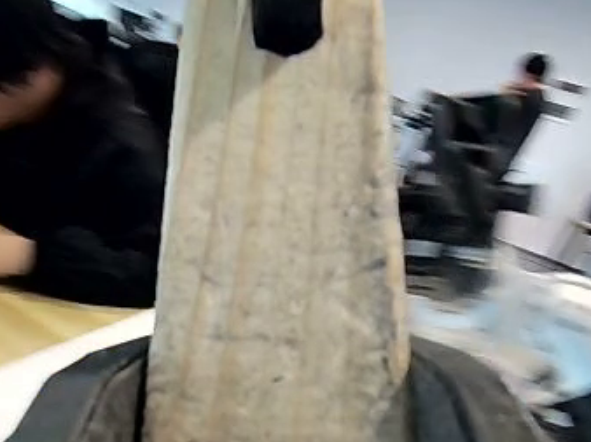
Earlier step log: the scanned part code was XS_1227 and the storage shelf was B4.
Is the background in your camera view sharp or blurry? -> Blurry
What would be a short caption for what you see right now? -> Worn pale piece close to the camera
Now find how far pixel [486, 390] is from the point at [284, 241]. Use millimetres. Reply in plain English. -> It's about 36 millimetres.
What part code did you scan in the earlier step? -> The part code I scanned was XS_1227.
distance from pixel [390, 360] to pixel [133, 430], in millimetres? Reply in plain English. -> About 39 millimetres, straight-line.
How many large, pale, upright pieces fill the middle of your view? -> One
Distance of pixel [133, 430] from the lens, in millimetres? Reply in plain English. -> It's roughly 72 millimetres from the lens.
